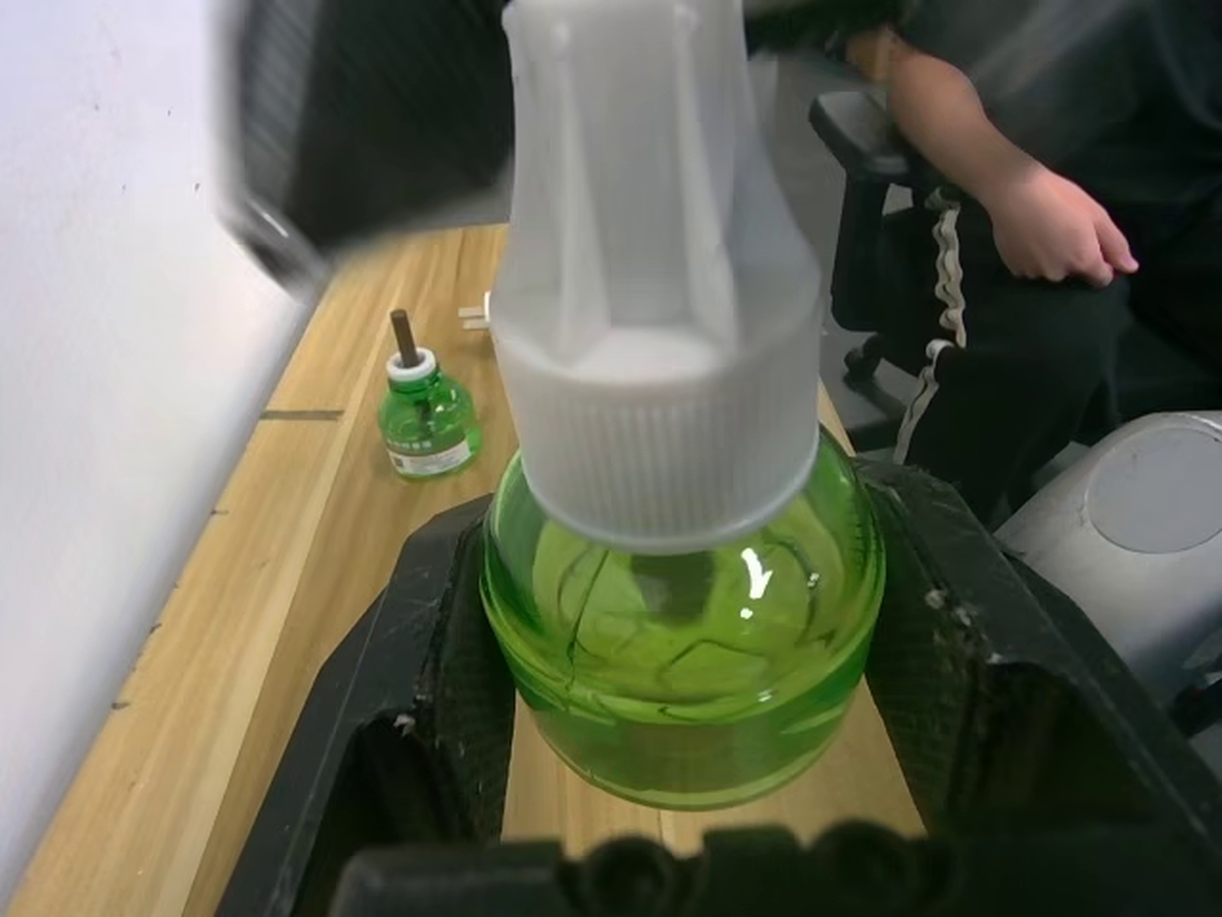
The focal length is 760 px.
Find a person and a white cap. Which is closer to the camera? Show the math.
Person: at (1032, 213), depth ≈ 74.1 cm
White cap: at (650, 287), depth ≈ 5.8 cm
Compare the depths: 5.8 < 74.1
Closer to the camera: white cap
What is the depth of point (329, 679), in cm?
6.8
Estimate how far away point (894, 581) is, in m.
0.075
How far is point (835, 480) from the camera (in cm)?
7.5
